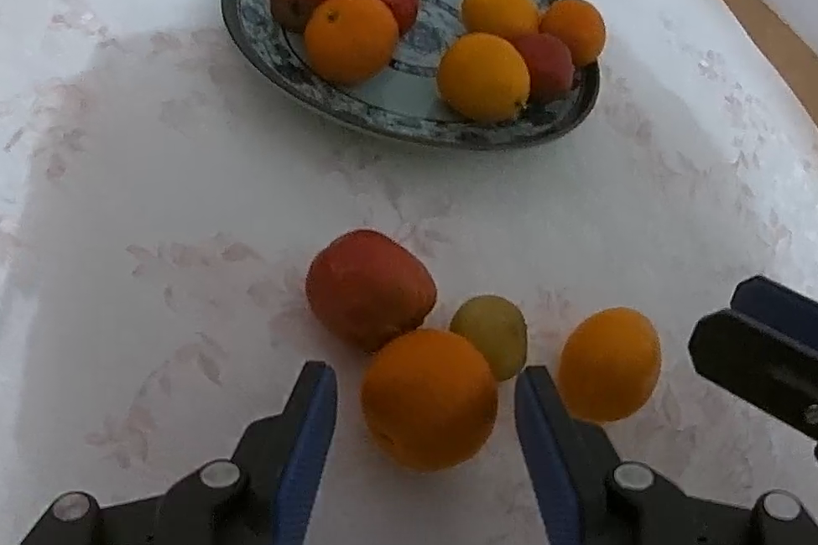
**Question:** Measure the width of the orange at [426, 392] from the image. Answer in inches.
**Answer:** Maybe 1.3 inches.

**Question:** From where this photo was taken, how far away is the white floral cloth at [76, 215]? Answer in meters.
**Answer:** Close to 0.140 meters.

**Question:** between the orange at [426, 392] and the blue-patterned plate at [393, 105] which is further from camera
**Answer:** The blue-patterned plate lies farther out.

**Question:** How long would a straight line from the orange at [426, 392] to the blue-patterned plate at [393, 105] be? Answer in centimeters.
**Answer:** Straight line: 11.9 centimeters.

